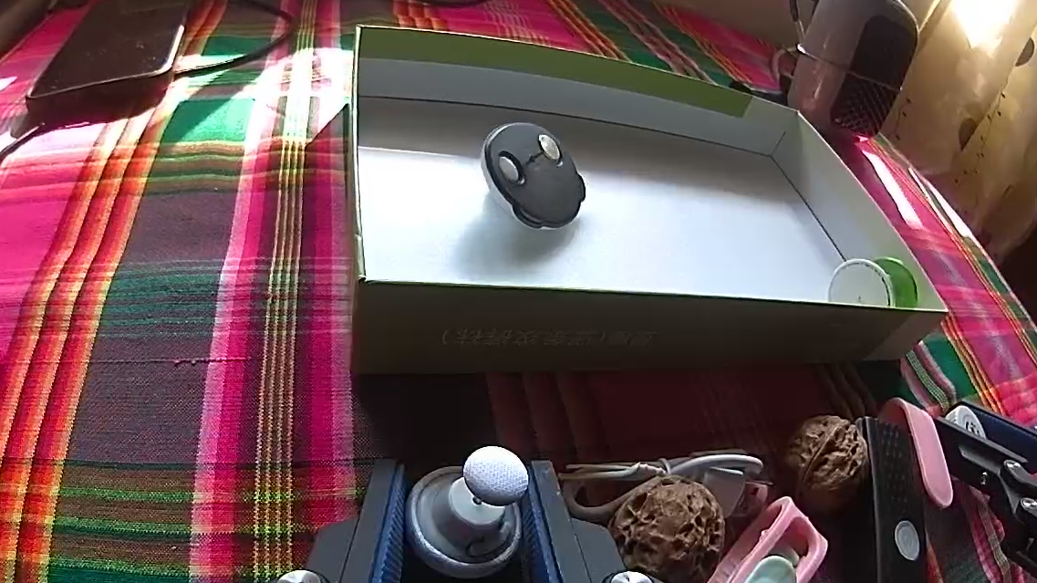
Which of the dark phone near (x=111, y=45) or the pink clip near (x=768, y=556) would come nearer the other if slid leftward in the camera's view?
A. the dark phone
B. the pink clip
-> B
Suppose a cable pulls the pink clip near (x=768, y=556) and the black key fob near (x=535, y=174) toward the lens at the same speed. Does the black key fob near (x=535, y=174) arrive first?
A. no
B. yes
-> A
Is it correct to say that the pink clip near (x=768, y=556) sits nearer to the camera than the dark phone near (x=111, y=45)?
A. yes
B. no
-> A
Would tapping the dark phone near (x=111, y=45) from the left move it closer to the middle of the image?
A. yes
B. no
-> A
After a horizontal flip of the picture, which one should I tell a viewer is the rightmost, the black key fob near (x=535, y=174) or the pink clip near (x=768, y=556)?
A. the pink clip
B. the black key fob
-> B
